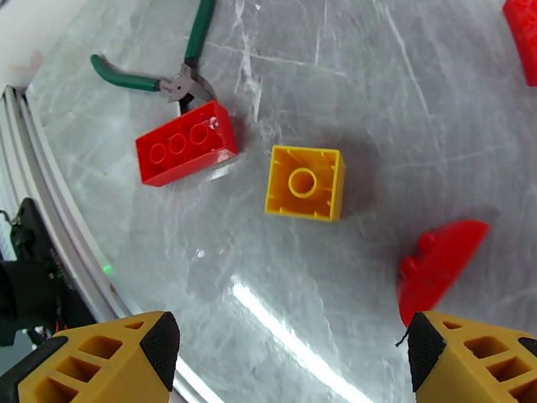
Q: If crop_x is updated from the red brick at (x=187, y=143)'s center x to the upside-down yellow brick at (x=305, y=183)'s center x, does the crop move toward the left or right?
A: right
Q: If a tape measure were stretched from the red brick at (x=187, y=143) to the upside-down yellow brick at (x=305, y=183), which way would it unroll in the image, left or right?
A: right
